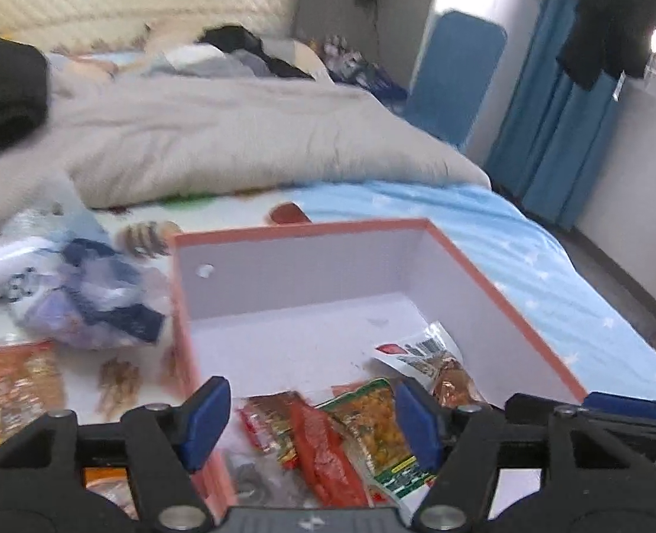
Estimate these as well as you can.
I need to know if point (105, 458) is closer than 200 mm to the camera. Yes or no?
Yes
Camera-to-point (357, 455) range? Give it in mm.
353 mm
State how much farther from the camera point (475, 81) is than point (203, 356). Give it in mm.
1065 mm
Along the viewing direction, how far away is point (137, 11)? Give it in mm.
1411 mm
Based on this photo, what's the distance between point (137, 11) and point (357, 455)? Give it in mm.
1756 mm
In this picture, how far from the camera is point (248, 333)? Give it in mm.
473 mm
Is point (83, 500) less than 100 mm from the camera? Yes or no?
Yes
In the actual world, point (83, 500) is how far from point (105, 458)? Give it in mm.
30 mm
